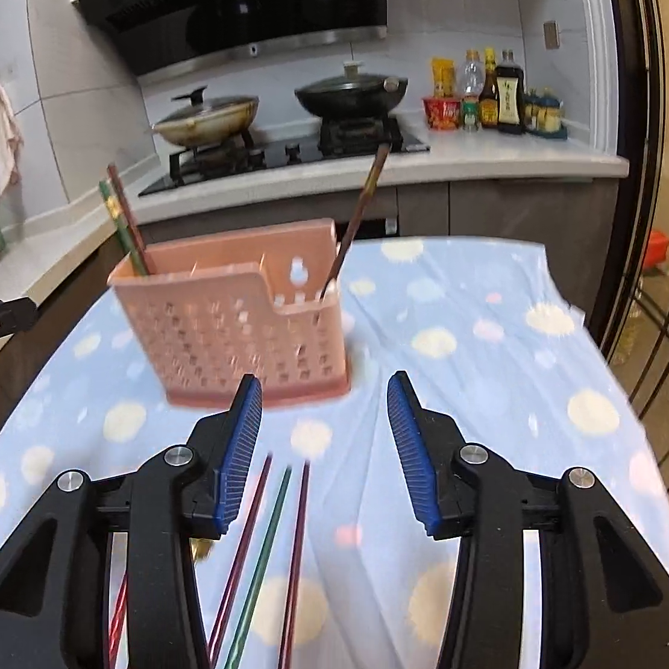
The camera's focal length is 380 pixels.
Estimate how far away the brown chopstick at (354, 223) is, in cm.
30.6
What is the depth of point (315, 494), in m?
0.252
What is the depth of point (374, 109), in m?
0.906
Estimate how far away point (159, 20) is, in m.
0.887
